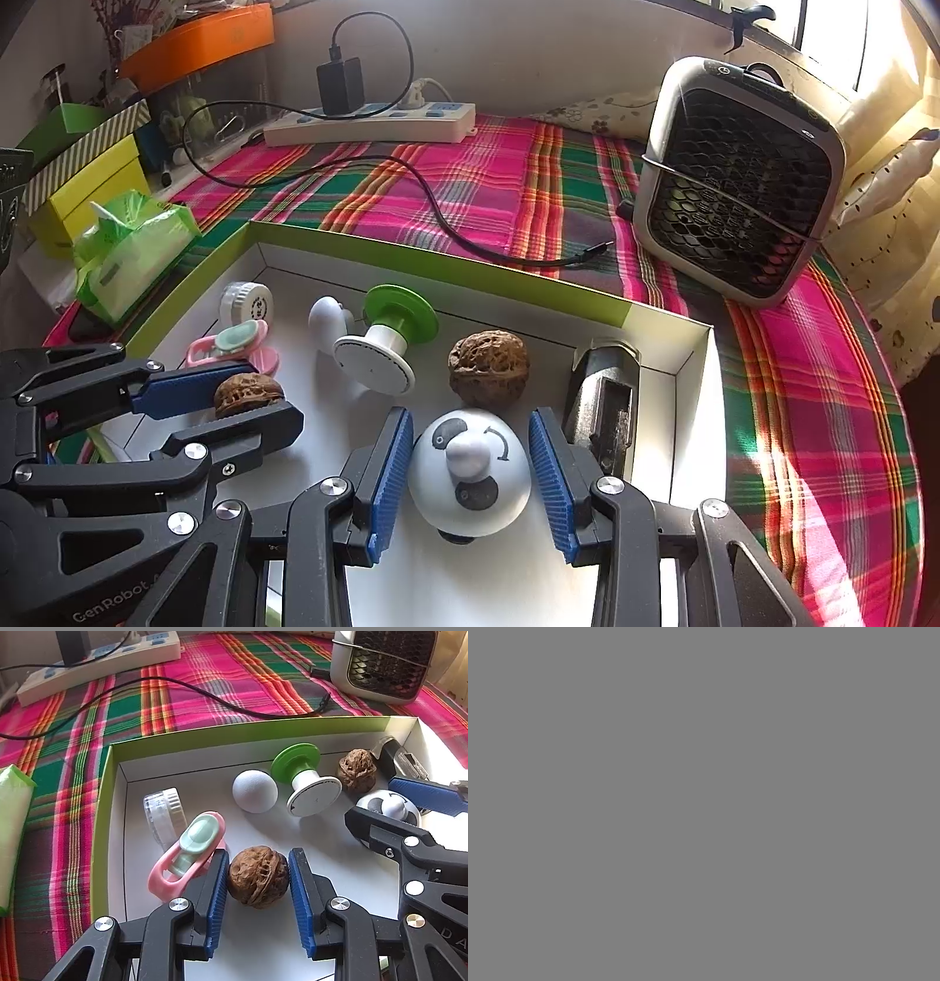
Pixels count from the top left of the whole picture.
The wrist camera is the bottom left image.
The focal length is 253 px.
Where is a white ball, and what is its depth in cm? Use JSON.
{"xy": [254, 790], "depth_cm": 13.7}
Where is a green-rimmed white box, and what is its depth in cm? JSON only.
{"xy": [106, 800], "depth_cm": 11.4}
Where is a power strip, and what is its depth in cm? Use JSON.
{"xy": [128, 658], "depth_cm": 26.4}
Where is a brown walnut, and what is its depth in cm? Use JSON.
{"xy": [258, 875], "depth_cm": 10.2}
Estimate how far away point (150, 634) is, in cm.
37.5
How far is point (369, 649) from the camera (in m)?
0.21
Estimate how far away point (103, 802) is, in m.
0.11
